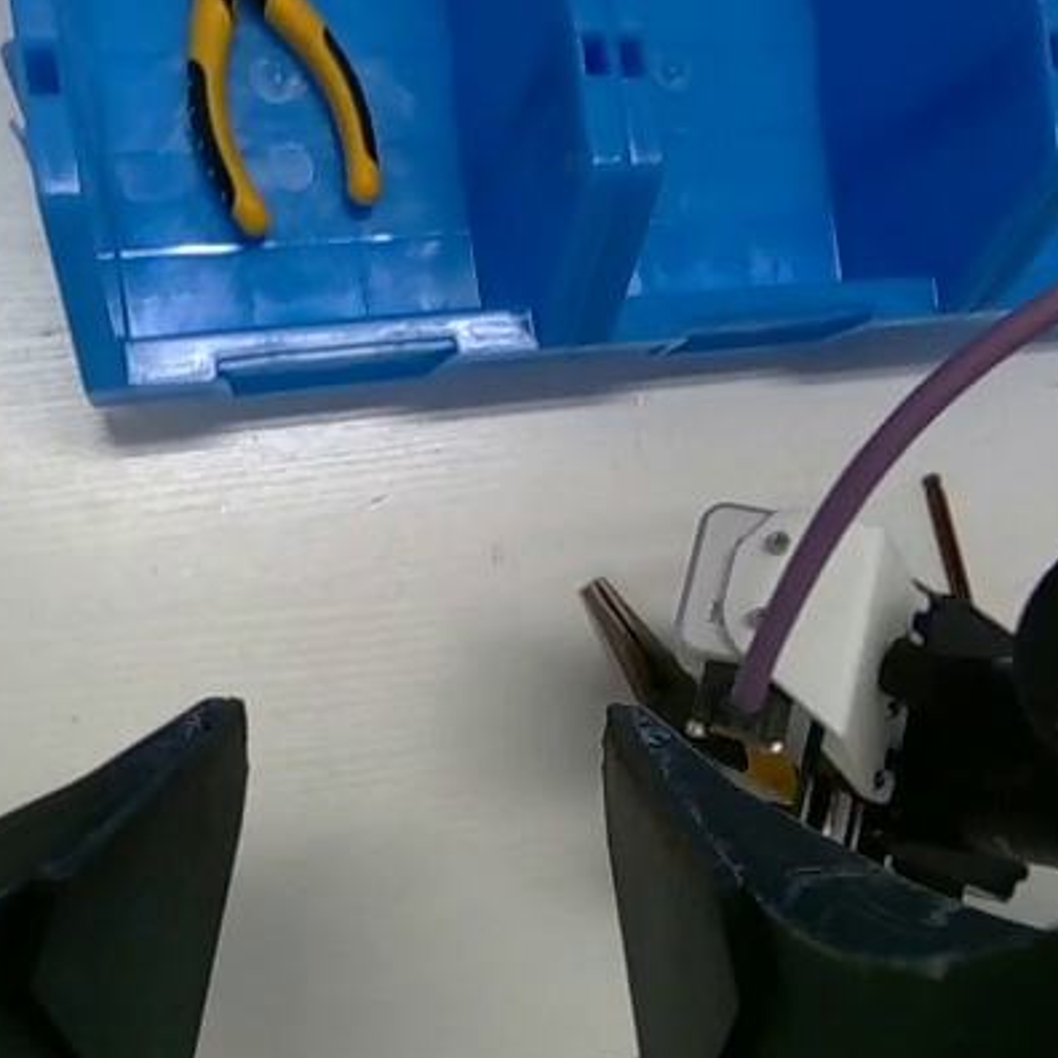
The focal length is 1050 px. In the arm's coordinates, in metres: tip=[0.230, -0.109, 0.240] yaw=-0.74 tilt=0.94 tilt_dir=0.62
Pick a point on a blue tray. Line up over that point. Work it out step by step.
Blue tray: at (647, 156)
Where the gripper would land: (263, 671)
Error right in the picture ≈ 0.090 m
Error up in the picture ≈ 0.145 m
Picture right, in the arm's axes = (cos(yaw), sin(yaw)) = (cos(-0.74), sin(-0.74)) = (0.738, -0.674)
Picture up, in the arm's axes = (-sin(yaw), cos(yaw)) = (0.674, 0.738)
Move = error right × picture right + error up × picture up = 0.090 × (0.738, -0.674) + 0.145 × (0.674, 0.738) = (0.164, 0.046) m
Target = tip + move = (0.230, -0.109) + (0.164, 0.046) = (0.394, -0.063) m
Distance to move = √(0.164² + 0.046²) = 0.170 m
Lined up already (within 0.02 m)? 0.170 ≥ 0.02, so no
